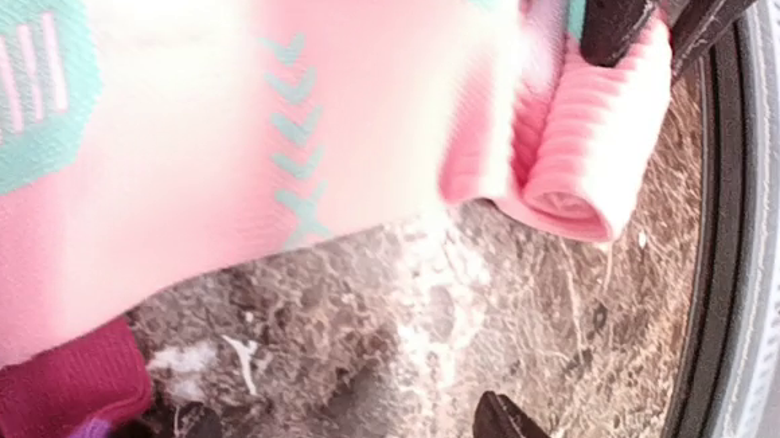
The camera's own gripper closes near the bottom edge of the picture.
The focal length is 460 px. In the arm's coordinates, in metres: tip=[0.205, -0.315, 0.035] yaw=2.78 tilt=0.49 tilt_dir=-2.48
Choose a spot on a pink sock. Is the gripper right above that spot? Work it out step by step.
Pink sock: at (166, 96)
Going straight down, the gripper lands at: (326, 383)
Gap right in the picture ≈ -0.036 m
Gap up in the picture ≈ 0.072 m
Picture right, in the arm's axes = (cos(yaw), sin(yaw)) = (cos(2.78), sin(2.78)) = (-0.935, 0.354)
Picture up, in the arm's axes = (-sin(yaw), cos(yaw)) = (-0.354, -0.935)
Move = gap right × picture right + gap up × picture up = -0.036 × (-0.935, 0.354) + 0.072 × (-0.354, -0.935) = (0.008, -0.080) m
New position = tip + move = (0.205, -0.315) + (0.008, -0.080) = (0.213, -0.395) m
Length of the move = √(0.008² + (-0.080)²) = 0.080 m
Lined up (within 0.02 m)? 0.080 ≥ 0.02, so no
